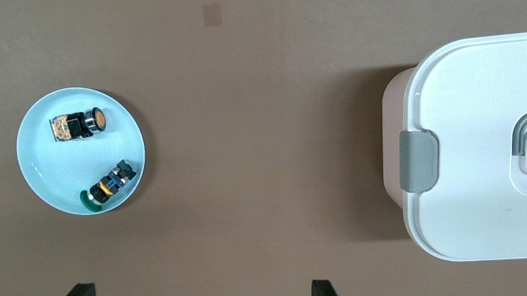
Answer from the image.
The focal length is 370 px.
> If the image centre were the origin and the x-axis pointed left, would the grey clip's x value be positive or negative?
Negative.
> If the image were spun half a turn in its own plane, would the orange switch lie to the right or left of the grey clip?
Right.
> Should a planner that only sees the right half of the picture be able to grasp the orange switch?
No.
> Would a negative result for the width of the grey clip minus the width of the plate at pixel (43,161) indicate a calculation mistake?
No.
